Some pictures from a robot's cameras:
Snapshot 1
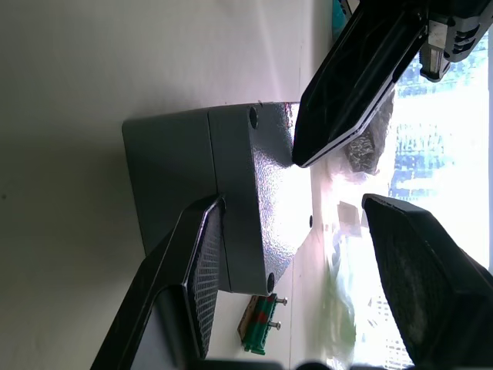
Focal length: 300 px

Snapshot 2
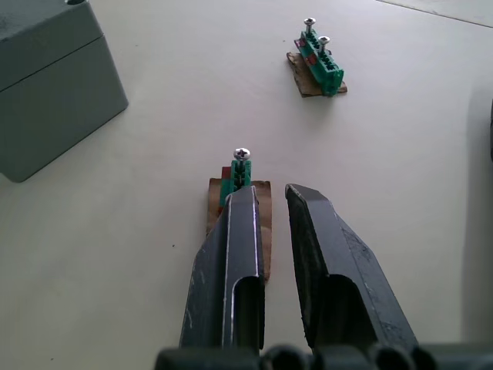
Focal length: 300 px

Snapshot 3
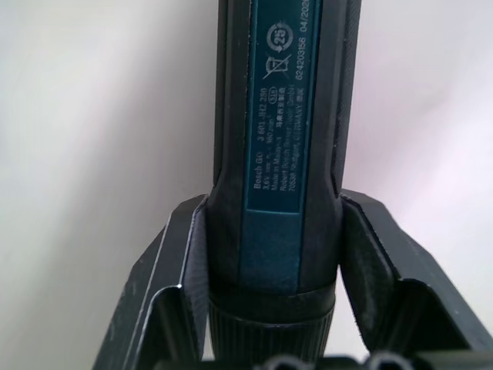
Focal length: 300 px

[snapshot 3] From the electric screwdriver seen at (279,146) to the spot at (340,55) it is 2.4 centimetres.
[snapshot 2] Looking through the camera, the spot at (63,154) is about 15.0 centimetres away.
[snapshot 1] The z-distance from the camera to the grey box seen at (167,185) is 11.4 centimetres.
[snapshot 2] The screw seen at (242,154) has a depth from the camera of 13.6 centimetres.
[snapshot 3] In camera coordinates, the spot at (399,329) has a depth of 6.1 centimetres.
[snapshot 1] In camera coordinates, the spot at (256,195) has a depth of 10.3 centimetres.
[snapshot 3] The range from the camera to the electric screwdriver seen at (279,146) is 6.7 centimetres.
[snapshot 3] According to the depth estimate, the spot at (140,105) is 10.5 centimetres from the camera.
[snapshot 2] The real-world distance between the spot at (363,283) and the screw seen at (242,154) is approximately 8.6 centimetres.
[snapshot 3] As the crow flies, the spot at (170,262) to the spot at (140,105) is 6.5 centimetres.
